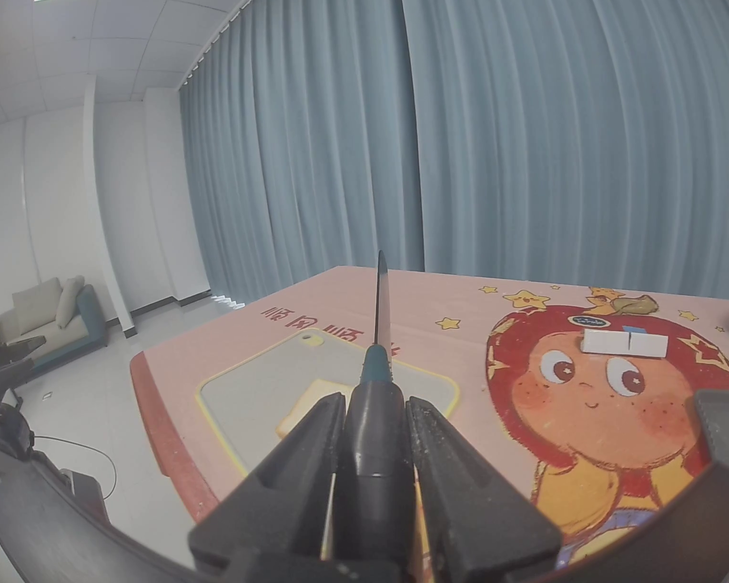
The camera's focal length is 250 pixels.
> Give the depth of the spot at pixel [440, 332] relative to the camera. I need it in centimetres.
34.0 centimetres
> Give the depth of the spot at pixel [224, 145] relative to the camera. I need it in centimetres.
181.3 centimetres
> Give the depth of the spot at pixel [174, 404] relative to the camera. I need it in centimetres.
24.3 centimetres
> Give the depth of the spot at pixel [462, 329] relative to the camera. I need it in centimetres.
33.7 centimetres
> Give the depth of the spot at pixel [209, 174] relative to the camera. I need it in centimetres.
214.7 centimetres
> Give the depth of the spot at pixel [250, 366] relative to the camera. I need it in centimetres.
31.2 centimetres
> Estimate depth: the spot at pixel [259, 381]. I need it in centimetres.
28.0 centimetres
